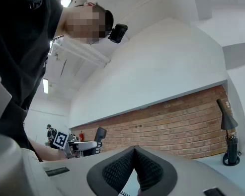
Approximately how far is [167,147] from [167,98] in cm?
53.8

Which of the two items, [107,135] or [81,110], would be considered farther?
[81,110]

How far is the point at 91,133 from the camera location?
182.8cm

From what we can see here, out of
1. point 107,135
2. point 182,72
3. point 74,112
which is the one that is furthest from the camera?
point 74,112

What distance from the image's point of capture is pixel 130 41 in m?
1.549

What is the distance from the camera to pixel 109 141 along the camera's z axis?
4.168 ft

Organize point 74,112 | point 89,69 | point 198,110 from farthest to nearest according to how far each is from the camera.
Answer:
point 74,112, point 89,69, point 198,110

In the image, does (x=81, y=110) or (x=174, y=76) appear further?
(x=81, y=110)

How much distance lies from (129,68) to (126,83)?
28.6 centimetres

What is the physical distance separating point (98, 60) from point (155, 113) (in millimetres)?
1809

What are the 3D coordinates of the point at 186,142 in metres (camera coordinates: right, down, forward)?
(0.611, 0.424, 0.492)

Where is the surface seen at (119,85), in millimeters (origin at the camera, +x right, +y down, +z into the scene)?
(-43, -211, 1256)

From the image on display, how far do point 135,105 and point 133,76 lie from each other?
436mm

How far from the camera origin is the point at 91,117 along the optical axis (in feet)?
5.542

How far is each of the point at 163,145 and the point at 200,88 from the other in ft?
2.302

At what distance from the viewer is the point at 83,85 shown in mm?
2846

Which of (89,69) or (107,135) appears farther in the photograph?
(89,69)

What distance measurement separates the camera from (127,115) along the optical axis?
1.134 meters

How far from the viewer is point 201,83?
45.2cm

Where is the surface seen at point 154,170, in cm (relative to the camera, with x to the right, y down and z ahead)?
(3.0, 7.4, 5.2)

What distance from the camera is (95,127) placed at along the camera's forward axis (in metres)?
1.741

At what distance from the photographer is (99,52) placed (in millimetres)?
1779

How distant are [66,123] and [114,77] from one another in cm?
333.0
